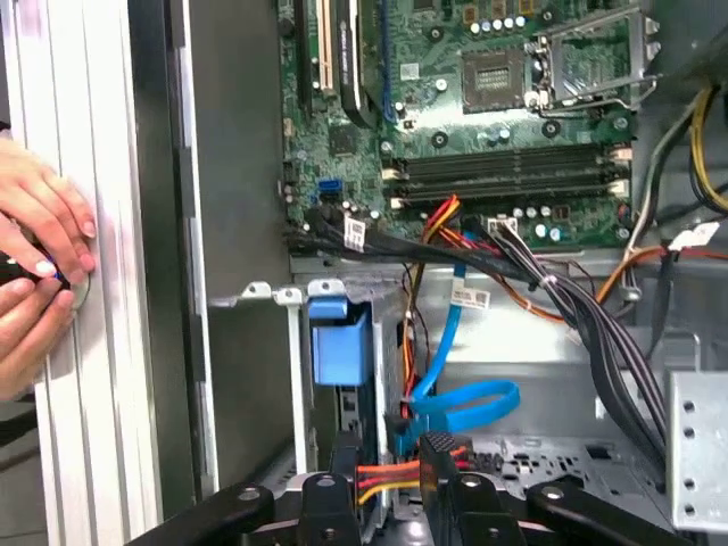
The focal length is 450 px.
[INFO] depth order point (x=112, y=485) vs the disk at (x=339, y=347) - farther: point (x=112, y=485)
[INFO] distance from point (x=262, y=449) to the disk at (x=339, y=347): 13.1 centimetres
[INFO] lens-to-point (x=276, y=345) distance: 33.6 centimetres
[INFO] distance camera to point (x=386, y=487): 20.2 centimetres
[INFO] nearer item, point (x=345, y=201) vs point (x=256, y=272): point (x=256, y=272)
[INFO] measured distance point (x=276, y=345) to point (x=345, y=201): 11.8 centimetres
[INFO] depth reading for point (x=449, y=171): 31.6 centimetres
